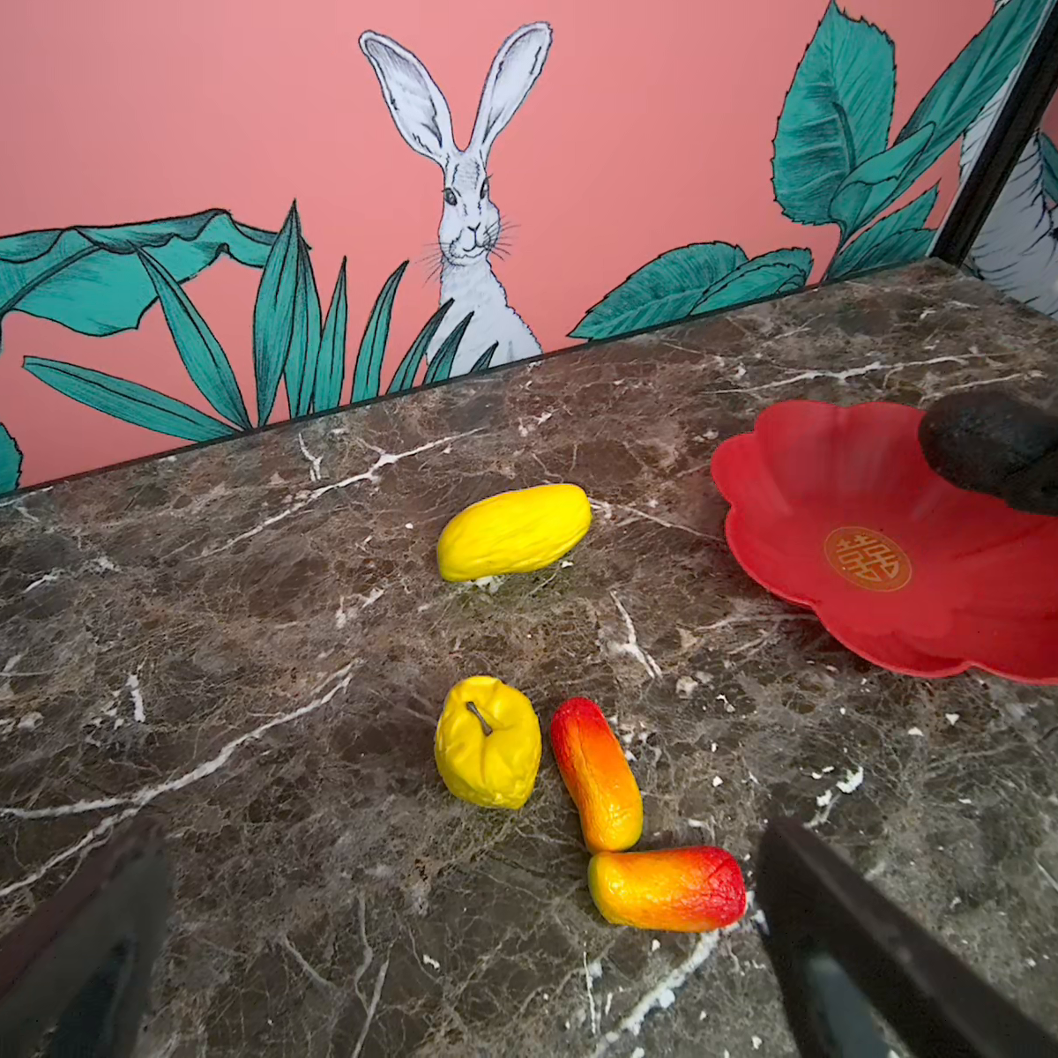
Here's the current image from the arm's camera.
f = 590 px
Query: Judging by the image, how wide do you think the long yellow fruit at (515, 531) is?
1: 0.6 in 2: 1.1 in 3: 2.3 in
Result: 3
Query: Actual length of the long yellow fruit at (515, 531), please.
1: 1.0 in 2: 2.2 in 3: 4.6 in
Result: 3
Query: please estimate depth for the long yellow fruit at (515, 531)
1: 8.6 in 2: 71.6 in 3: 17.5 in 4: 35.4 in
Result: 3
